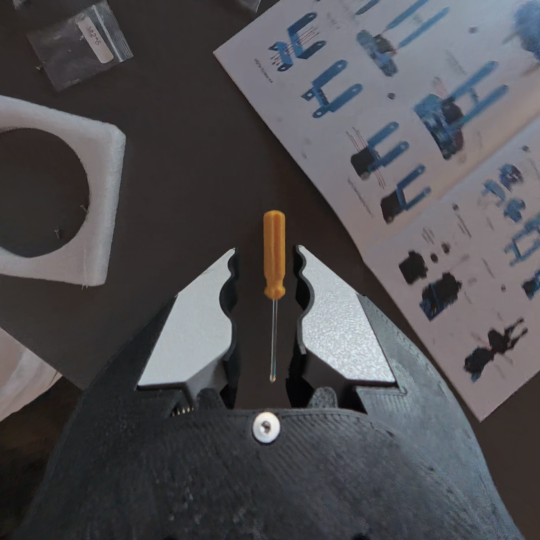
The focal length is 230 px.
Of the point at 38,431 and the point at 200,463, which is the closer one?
the point at 200,463

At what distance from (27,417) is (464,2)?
1772mm

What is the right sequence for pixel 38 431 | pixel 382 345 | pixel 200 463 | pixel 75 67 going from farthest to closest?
pixel 38 431 → pixel 75 67 → pixel 382 345 → pixel 200 463

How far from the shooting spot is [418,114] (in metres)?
0.187

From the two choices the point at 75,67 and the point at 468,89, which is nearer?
the point at 75,67

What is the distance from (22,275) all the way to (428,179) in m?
0.325

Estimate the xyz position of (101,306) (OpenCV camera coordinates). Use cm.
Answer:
(-13.6, 3.0, 18.3)

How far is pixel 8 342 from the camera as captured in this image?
196 millimetres

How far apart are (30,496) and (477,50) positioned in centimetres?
202.0

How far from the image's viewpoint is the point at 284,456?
0.046 m

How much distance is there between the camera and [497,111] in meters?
0.191

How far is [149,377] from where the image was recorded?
64 millimetres

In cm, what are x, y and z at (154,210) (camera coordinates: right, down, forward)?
(-9.2, -4.8, 18.1)

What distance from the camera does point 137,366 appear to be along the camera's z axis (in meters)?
0.067

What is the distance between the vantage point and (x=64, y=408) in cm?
105.3

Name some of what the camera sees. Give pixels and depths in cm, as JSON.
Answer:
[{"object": "white foam square", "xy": [96, 204], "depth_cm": 16.6}, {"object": "orange-handled screwdriver", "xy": [274, 254], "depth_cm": 17.9}]

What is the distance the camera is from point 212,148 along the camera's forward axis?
7.16 inches

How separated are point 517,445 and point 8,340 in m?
0.507
